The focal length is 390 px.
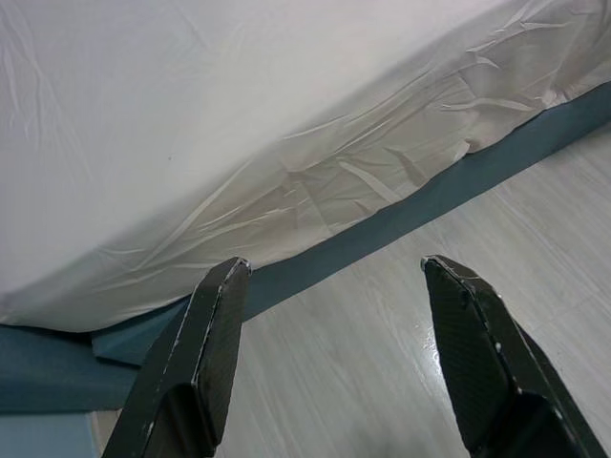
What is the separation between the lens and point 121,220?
48.3 centimetres

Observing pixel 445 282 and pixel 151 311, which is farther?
pixel 151 311

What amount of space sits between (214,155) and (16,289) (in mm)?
297

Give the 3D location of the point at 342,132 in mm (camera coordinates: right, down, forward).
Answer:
(37, -118, 483)

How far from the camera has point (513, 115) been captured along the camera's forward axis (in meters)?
0.606

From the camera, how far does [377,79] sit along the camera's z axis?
46.8cm

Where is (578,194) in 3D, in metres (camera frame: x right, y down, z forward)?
(0.557, -0.071, 0.824)

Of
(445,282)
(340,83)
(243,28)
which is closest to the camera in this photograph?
(445,282)

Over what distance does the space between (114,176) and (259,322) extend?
1.397 feet

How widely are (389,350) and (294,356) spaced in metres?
0.186

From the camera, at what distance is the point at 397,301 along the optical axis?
0.785 meters

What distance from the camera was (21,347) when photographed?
0.515 m

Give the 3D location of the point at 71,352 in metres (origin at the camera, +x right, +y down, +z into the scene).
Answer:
(-0.368, 0.190, 0.595)

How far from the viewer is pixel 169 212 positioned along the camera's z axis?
47.4 cm

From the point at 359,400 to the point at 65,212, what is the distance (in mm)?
572

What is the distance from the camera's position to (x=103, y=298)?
539mm

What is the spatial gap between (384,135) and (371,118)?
37 mm

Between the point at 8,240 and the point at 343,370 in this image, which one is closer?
the point at 8,240

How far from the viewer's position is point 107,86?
60.6cm

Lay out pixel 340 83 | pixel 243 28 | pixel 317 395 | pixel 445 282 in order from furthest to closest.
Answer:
pixel 317 395, pixel 243 28, pixel 340 83, pixel 445 282

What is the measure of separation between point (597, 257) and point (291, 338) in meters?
0.613

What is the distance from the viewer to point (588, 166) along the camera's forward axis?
2.793 feet

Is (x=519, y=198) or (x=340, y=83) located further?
(x=519, y=198)
